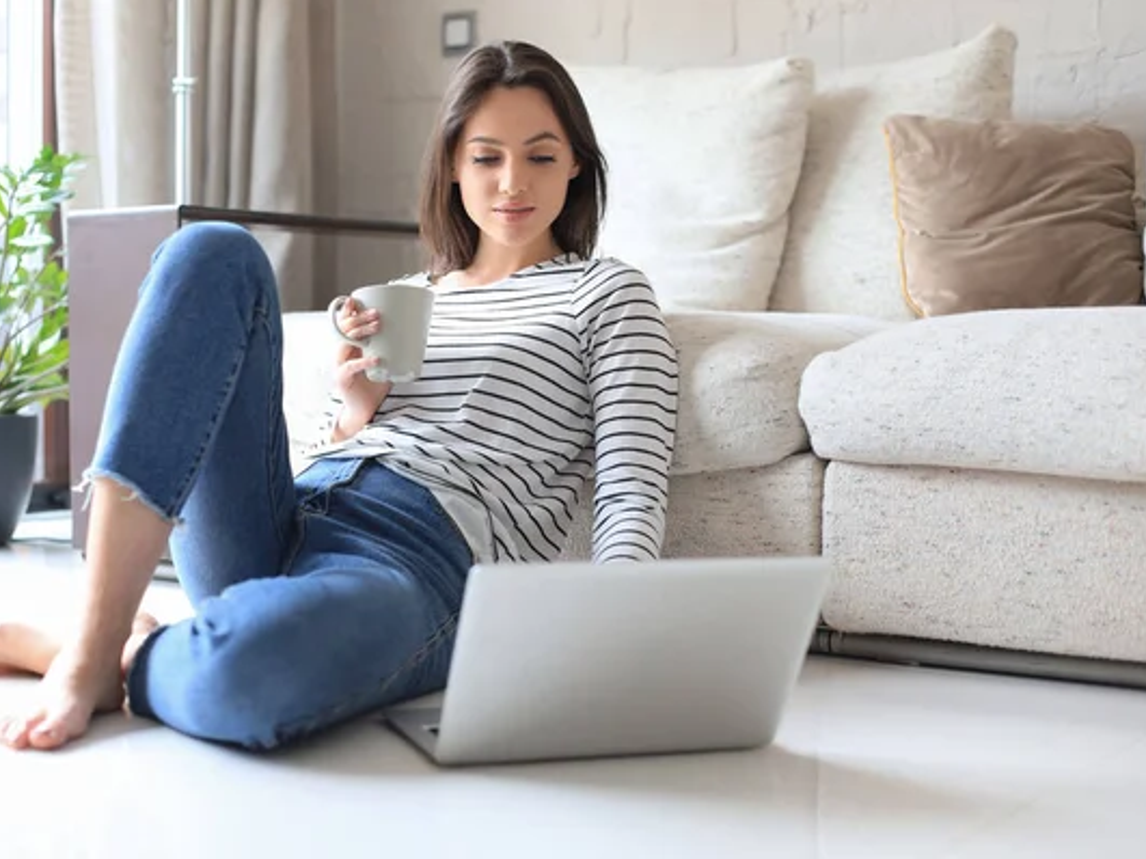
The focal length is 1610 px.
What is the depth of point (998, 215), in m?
2.389
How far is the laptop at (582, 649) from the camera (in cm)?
133.8
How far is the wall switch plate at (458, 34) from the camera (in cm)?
351.6
